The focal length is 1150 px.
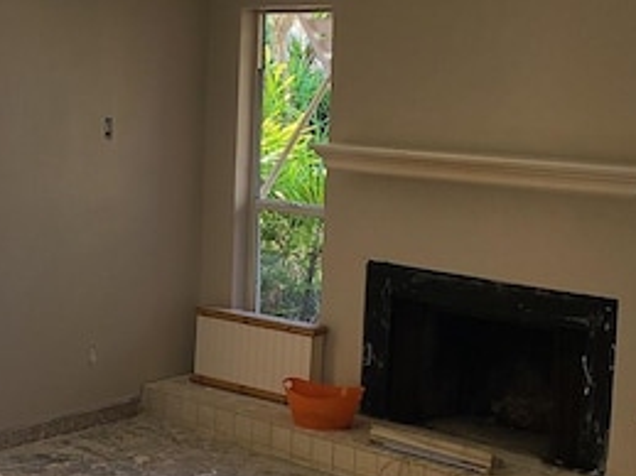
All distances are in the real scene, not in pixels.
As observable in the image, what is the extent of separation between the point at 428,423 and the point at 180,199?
1.59m

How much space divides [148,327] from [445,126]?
1747 mm

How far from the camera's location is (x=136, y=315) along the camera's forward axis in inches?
217

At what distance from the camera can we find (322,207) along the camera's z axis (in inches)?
215

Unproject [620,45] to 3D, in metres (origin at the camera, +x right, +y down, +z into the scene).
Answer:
(1.12, -0.73, 4.51)

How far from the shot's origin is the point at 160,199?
5.55 m

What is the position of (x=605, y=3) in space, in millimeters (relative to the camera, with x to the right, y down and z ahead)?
(1075, -893, 4527)

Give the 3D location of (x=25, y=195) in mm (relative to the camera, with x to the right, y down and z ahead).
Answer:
(-1260, -184, 4857)

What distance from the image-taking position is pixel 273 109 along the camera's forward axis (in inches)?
222

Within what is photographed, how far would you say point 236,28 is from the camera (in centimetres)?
555

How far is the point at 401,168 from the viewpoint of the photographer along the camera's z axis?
192 inches

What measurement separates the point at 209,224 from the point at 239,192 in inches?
9.2

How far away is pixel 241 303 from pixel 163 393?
614 mm

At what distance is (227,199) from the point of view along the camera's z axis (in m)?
5.69

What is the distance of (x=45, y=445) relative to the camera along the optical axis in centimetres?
501

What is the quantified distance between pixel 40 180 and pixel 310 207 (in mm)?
1316

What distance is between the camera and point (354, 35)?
5.19 metres

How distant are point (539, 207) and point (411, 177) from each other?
562 millimetres
